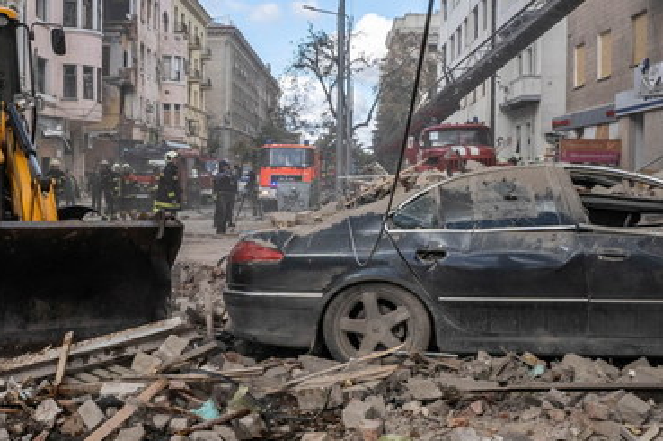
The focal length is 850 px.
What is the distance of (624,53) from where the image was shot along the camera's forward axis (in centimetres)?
2541

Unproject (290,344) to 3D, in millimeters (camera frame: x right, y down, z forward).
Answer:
(-304, 901, 6272)

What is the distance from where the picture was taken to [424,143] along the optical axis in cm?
2484

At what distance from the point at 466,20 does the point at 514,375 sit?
4905 centimetres

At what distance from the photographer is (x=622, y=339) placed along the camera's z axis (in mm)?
6085

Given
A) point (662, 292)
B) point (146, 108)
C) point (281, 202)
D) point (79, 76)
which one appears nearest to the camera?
point (662, 292)

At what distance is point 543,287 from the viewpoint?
6.07 m

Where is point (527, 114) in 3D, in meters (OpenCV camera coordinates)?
(8.55, -4.65, 37.53)

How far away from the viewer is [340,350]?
6.17m

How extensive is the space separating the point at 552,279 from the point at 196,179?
3009 cm

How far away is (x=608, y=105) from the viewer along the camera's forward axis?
87.2 ft

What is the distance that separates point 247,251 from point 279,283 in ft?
1.24

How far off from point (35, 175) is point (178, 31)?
57.2m

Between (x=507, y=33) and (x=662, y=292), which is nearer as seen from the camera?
(x=662, y=292)

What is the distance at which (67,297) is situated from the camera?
6.32 meters

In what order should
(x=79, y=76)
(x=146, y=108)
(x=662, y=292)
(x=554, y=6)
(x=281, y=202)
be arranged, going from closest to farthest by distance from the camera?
(x=662, y=292) < (x=554, y=6) < (x=281, y=202) < (x=79, y=76) < (x=146, y=108)

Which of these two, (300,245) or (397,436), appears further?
(300,245)

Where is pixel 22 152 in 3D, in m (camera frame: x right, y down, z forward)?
(-2.61, -0.57, 7.08)

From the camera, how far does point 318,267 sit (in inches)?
245

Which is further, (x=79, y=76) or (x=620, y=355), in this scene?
(x=79, y=76)

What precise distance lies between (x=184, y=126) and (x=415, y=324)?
58375mm

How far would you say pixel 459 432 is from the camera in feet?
16.2

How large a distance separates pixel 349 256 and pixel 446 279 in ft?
2.32
